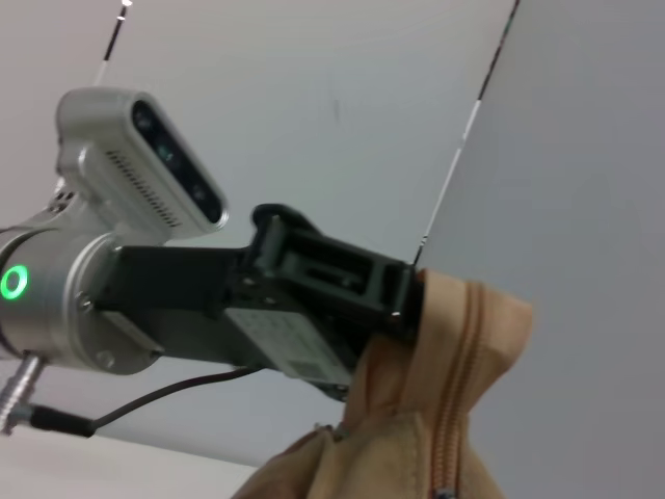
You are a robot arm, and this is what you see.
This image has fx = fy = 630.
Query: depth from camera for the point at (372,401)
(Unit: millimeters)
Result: 187 millimeters
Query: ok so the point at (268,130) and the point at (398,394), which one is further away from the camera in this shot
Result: The point at (268,130)
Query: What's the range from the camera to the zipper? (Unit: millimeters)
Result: 173 millimeters
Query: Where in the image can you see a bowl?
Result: No bowl visible
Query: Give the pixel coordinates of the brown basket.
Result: No brown basket visible
